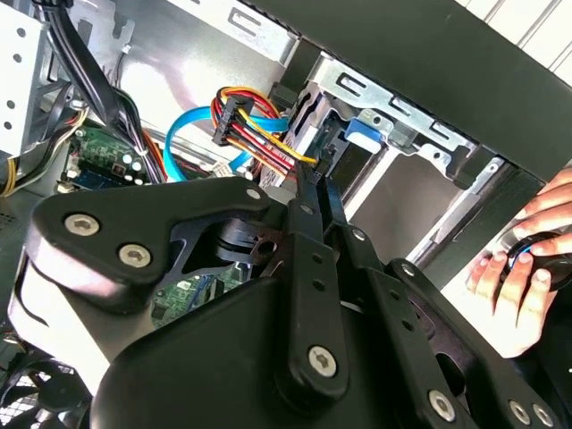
Weighing the surface at (x=470, y=246) against the surface at (x=269, y=332) for camera distance, the nearer is the surface at (x=269, y=332).
The depth of the surface at (x=243, y=307) is 7.7 centimetres.
The camera is separated from the surface at (x=56, y=374) by 34.7 centimetres.
Taking the surface at (x=271, y=347) as the reference, the surface at (x=565, y=245) is farther away by 27.3 centimetres.
As the crow flies, the surface at (x=269, y=332) to the surface at (x=56, y=374) is 37.8 centimetres.
The surface at (x=384, y=61) appears at a camera distance of 13.4 centimetres.
From the surface at (x=271, y=347) to the surface at (x=384, y=61) it is 11.3 centimetres.
